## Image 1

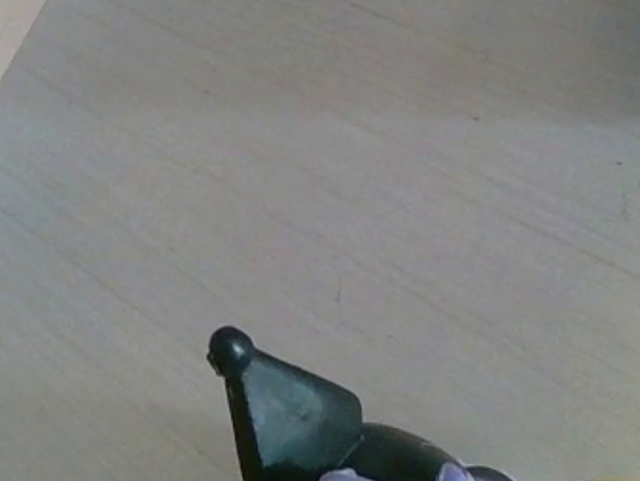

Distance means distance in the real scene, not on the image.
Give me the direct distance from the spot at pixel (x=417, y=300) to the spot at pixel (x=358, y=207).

About 2.2 cm.

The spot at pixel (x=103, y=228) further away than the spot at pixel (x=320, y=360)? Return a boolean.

True

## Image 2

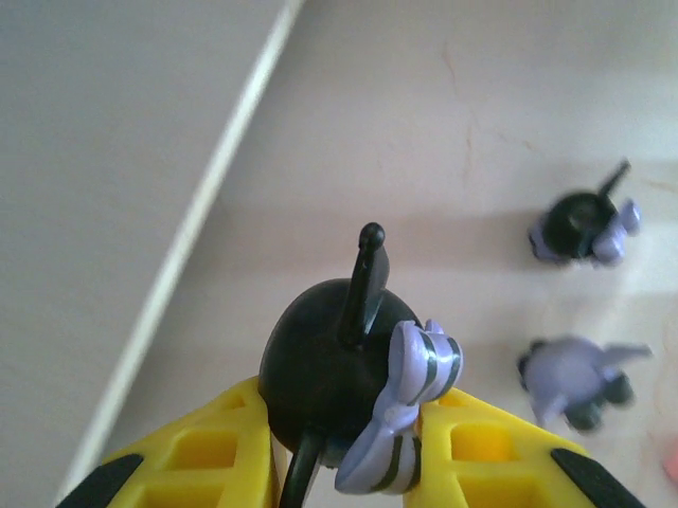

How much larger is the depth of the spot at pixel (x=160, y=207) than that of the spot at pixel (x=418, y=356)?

About 12.0 cm.

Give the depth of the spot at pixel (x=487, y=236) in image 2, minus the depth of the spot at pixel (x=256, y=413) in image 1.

16.2 cm.

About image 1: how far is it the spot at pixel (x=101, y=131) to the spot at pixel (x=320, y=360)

About 7.9 cm.

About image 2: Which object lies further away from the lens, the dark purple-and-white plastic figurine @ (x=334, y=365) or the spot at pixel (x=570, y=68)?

The spot at pixel (x=570, y=68).

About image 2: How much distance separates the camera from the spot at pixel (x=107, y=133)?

About 19.5 cm.

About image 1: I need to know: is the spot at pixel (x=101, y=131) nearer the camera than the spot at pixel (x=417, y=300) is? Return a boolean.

False

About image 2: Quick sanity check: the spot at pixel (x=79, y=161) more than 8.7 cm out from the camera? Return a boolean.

True

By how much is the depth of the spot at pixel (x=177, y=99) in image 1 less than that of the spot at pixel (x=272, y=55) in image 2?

4.3 cm.

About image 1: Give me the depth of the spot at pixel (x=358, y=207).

About 14.1 cm.

